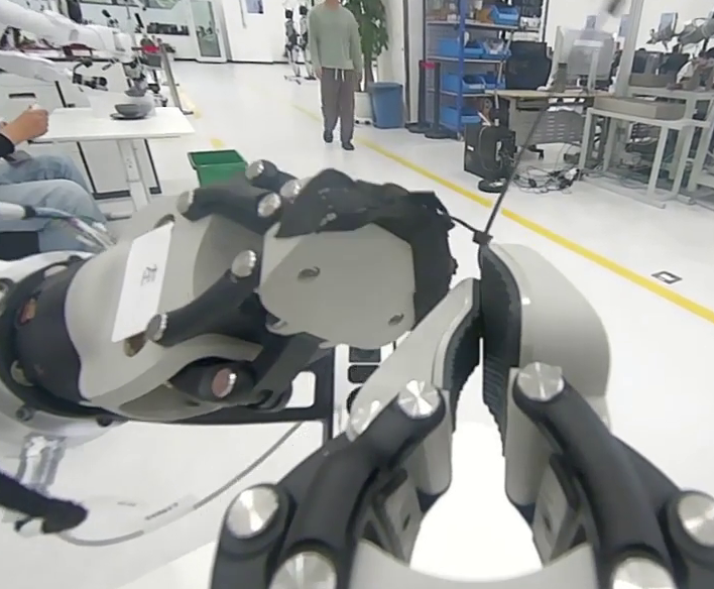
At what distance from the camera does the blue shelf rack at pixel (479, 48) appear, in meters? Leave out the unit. 4.25
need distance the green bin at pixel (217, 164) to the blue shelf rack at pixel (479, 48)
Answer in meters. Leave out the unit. 3.16
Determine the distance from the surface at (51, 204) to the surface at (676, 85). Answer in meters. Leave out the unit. 4.04
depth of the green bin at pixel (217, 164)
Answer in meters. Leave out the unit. 2.47
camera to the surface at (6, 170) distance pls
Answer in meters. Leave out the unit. 2.06
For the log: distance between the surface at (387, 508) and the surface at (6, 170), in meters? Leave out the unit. 2.39
